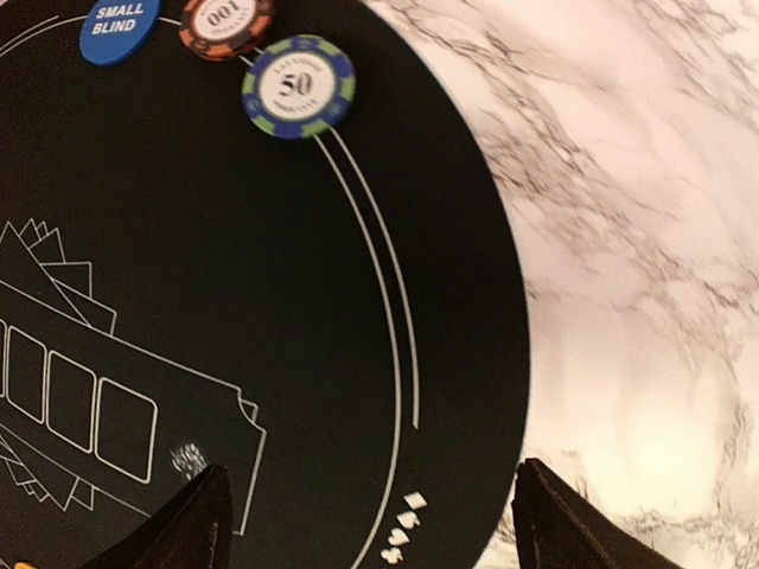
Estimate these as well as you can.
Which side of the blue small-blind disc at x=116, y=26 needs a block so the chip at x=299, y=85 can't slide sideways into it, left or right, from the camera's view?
Right
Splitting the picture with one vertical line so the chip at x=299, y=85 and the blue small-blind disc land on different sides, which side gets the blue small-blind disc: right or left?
Left
